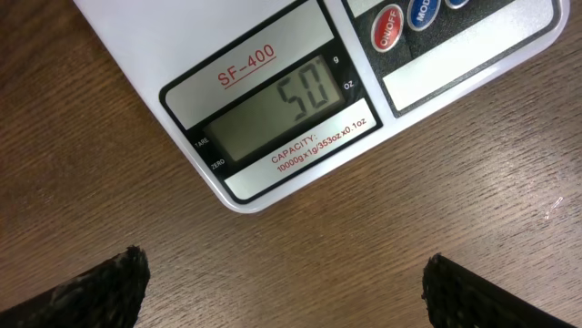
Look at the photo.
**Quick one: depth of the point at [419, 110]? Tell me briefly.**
The range from the camera to the point at [419, 110] is 11.7 cm.

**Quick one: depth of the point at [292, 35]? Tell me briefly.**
The range from the camera to the point at [292, 35] is 10.4 cm.

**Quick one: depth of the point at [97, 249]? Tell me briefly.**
The range from the camera to the point at [97, 249] is 14.7 cm.

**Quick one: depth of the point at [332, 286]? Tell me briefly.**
The range from the camera to the point at [332, 286] is 15.3 cm.

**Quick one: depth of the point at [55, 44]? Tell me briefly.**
The range from the camera to the point at [55, 44] is 12.4 cm.

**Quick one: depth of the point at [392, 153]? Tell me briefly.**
The range from the camera to the point at [392, 153] is 13.6 cm.

